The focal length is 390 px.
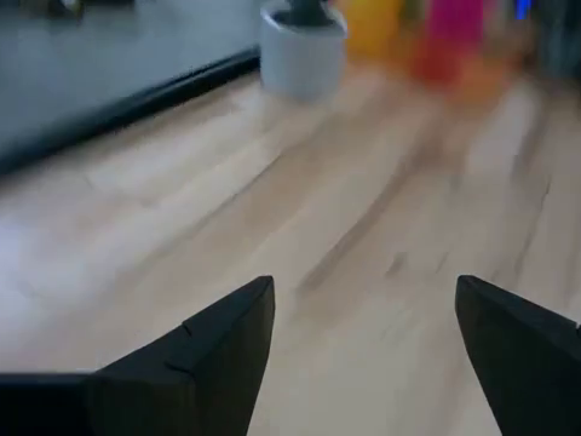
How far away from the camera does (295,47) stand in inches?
16.11

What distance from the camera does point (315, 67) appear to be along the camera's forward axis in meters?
0.426

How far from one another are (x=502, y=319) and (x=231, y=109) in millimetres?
387

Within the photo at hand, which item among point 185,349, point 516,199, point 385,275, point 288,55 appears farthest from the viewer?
point 288,55

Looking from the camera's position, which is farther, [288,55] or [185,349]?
[288,55]

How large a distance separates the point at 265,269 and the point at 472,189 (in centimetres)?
21.8

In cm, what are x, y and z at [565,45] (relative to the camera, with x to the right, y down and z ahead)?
(40.7, -25.6, 53.7)

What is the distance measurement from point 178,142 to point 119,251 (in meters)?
0.132

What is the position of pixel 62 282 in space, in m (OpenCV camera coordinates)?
(-0.144, 0.041, 0.264)

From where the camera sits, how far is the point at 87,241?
0.288 m

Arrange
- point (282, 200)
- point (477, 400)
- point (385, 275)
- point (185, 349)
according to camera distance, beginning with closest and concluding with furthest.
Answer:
point (185, 349), point (477, 400), point (385, 275), point (282, 200)

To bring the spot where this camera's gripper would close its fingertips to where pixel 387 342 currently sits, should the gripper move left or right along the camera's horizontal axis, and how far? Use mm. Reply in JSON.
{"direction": "right", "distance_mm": 41}

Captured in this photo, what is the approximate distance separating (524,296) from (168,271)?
25.9 centimetres

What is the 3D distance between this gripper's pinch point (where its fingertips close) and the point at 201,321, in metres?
0.049

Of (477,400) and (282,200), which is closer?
(477,400)

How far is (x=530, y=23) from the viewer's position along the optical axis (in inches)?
21.98

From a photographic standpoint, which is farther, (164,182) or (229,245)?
(164,182)

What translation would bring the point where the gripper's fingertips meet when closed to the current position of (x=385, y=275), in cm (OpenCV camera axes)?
(4.9, 2.2, 17.6)

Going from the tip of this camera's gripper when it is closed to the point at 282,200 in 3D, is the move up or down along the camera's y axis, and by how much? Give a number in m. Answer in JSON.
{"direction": "up", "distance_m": 0.035}

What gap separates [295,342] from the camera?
0.796 feet

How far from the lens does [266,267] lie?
28.3 centimetres

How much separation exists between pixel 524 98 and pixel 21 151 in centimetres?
57.5

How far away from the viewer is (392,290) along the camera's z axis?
0.899ft

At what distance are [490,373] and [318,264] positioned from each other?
20.5cm

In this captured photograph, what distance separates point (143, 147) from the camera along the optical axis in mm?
368

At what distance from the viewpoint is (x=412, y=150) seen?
0.399 meters

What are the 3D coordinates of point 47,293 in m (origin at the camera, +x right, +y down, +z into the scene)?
(-0.150, 0.047, 0.258)
